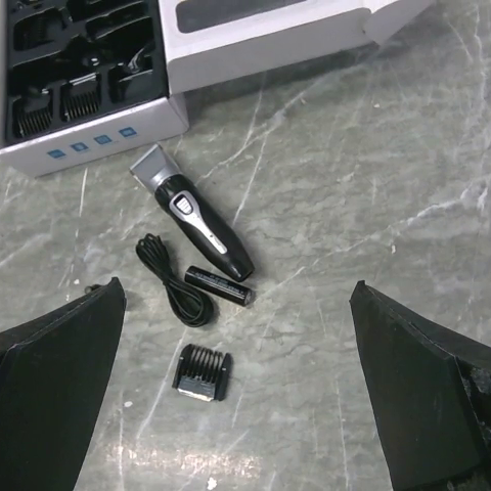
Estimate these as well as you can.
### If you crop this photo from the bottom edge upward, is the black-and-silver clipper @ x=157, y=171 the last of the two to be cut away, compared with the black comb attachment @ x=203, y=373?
yes

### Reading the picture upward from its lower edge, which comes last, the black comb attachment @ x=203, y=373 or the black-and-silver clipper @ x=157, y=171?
the black-and-silver clipper

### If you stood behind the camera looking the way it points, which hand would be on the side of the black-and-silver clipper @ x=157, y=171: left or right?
left

